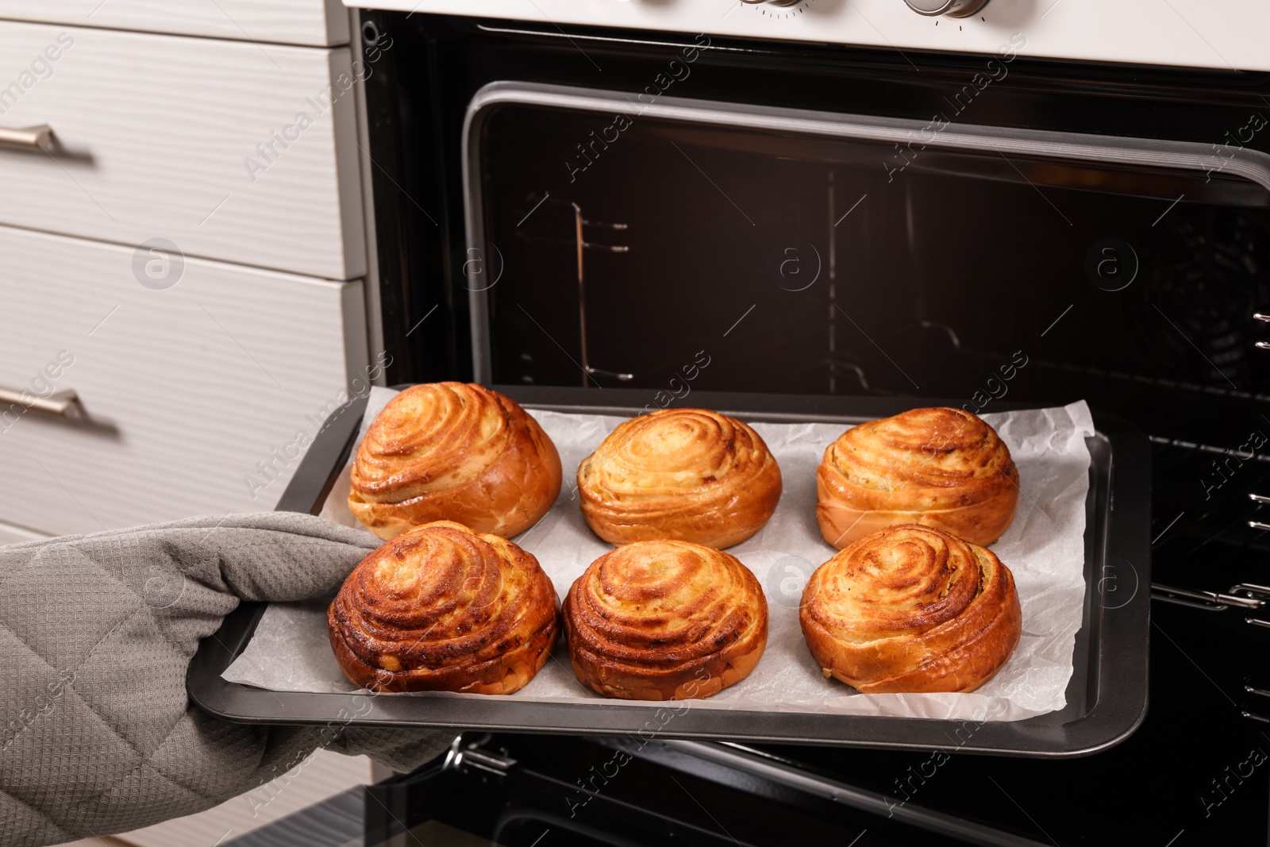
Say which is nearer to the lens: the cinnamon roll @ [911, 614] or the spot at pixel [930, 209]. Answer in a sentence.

The nearer one is the cinnamon roll @ [911, 614].

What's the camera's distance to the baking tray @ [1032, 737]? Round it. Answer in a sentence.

The camera is 0.73 m from the baking tray @ [1032, 737].

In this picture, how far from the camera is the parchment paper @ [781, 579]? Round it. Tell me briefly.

Somewhere near 0.88 m.

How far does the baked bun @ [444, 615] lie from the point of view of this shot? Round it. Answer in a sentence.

The camera is 0.80 m from the baked bun @ [444, 615].

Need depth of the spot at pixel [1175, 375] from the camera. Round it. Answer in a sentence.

The camera is 1.02 m from the spot at pixel [1175, 375].

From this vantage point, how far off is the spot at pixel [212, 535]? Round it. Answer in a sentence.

Its depth is about 0.81 m.

